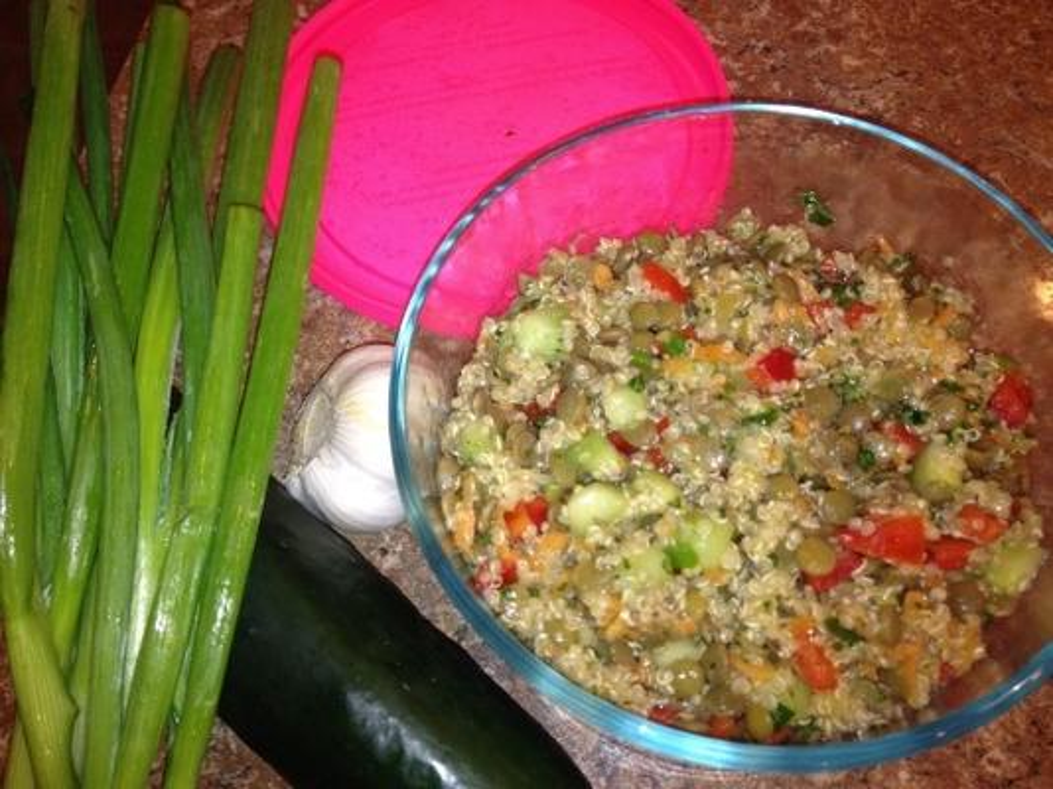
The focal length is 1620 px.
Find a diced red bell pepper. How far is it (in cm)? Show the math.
Pixel: (890, 539)
Opposite edges: (839, 537), (923, 539)
Size in the image = √((923 - 839)² + (539 - 537)²) = 84 px
Real size ≈ 2.4 cm
Depth = focal length · real size / size in the image = 1620 · 2.4 / 84 = 46.3 cm
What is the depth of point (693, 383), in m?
0.47
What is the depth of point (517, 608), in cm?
45.0
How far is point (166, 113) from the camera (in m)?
0.48
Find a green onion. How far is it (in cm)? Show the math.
Pixel: (255, 425)
Opposite edges: (184, 786), (332, 64)
Size in the image = √((332 - 184)² + (786 - 64)²) = 737 px
Real size ≈ 21.0 cm
Depth = focal length · real size / size in the image = 1620 · 21.0 / 737 = 46.2 cm
